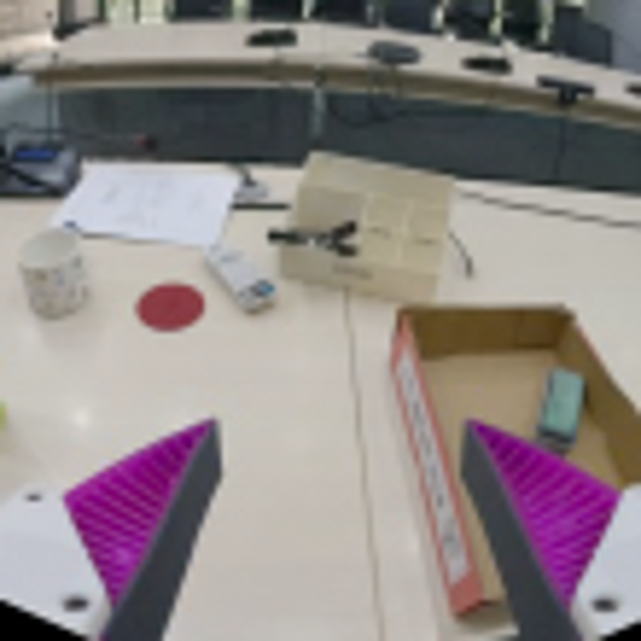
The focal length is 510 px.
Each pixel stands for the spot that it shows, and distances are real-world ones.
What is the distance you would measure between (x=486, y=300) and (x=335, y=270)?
0.715 ft

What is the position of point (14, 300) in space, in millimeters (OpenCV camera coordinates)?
(-425, -12, 615)

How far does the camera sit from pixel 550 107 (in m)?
1.799

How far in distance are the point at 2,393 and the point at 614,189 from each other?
2.762 meters

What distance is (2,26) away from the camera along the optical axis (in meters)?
3.994

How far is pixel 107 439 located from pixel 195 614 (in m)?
0.205

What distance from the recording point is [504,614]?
14.15 inches

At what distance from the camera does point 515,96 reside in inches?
69.98

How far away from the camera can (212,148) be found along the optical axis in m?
2.215

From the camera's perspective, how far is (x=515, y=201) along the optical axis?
0.926 m

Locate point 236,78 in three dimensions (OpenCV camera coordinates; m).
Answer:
(-0.333, -0.906, 1.763)

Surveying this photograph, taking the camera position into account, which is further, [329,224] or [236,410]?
[329,224]

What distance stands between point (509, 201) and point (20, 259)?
0.850 m

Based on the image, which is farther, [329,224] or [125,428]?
[329,224]

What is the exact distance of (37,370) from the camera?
20.99 inches

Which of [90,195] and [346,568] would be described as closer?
[346,568]

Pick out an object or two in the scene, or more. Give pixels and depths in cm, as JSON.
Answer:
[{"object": "white basket-like container", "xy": [375, 218], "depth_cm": 71.3}, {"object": "red round coaster", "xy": [171, 311], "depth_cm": 63.2}, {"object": "small pale cup", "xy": [55, 270], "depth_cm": 55.9}, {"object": "white table", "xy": [305, 404], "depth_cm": 53.8}, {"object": "open cardboard box", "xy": [515, 393], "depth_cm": 55.8}]

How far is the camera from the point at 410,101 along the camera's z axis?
6.379 ft
